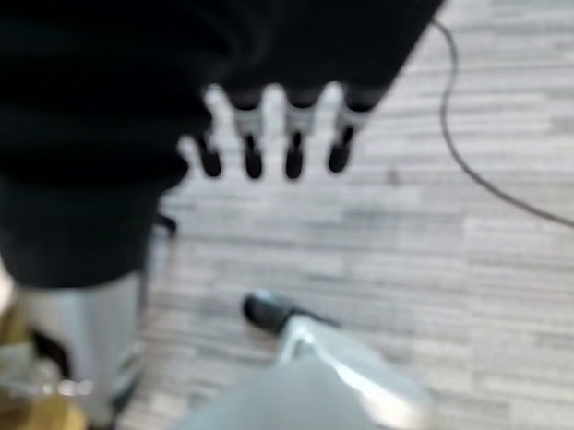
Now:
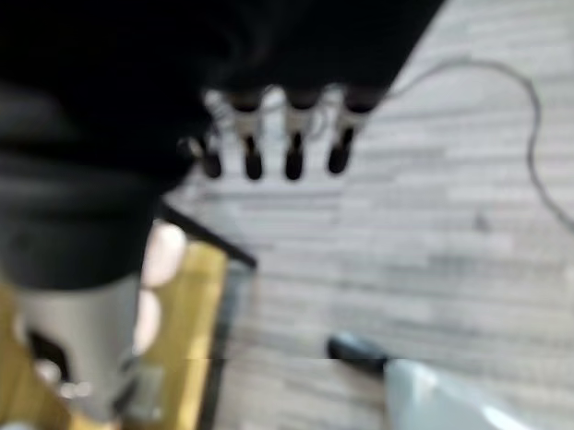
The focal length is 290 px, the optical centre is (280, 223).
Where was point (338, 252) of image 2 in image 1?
[258, 210]
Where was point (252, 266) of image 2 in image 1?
[172, 228]
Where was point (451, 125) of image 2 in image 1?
hidden
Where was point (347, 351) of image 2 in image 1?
[261, 308]
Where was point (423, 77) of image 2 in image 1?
hidden
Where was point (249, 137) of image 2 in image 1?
on the gripper
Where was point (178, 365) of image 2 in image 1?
hidden
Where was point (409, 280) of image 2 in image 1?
[324, 236]
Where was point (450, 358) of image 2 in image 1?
[356, 307]
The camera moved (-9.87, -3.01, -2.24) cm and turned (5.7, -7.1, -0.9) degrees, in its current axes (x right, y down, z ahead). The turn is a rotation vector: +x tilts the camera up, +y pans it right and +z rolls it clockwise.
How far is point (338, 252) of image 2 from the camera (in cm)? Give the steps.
Same point in image 1: (258, 210)
Lens distortion: small
Corrected for the turn = (258, 210) rotated by (-5.7, 7.1, 0.9) degrees = (294, 239)
Disparity in x = 294 − 338 = -44 px
Pixels from centre = 294 − 280 = 14 px
Depth = (focal length × move right − pixels from centre × move ahead) ÷ disparity = (290 × (-9.87) − 14 × (-2.24)) ÷ (-44) = (-2862.3 − (-31.36)) ÷ (-44) = -2830.94 ÷ (-44) = 64.3 cm
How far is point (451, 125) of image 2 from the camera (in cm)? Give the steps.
Same point in image 1: hidden, so can't triangulate
Depth by eye ≈ 66.1 cm
